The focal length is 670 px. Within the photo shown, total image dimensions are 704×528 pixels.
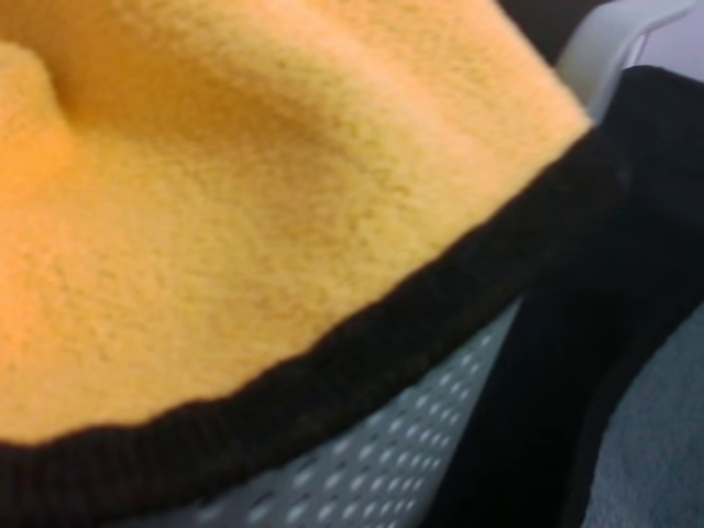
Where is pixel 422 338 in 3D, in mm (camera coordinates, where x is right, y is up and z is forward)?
(8, -7, 64)

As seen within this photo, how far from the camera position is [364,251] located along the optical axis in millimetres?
70

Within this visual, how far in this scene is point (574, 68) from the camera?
0.358 ft

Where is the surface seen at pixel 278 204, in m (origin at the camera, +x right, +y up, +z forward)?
(-0.007, 0.007, 0.076)

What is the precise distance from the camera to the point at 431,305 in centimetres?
6.6

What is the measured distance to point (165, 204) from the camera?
0.267 ft

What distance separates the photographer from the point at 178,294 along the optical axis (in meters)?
0.074

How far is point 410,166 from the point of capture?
2.89 inches

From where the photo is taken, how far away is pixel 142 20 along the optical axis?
3.20 inches

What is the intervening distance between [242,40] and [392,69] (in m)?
0.018

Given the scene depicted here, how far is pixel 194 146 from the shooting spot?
3.32 inches

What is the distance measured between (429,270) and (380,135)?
0.016 m

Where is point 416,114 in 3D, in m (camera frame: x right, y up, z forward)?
(0.008, 0.018, 0.077)

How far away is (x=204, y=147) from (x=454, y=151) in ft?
0.102

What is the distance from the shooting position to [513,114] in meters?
0.083

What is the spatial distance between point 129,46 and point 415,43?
35 mm

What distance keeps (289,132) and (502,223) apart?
0.086ft
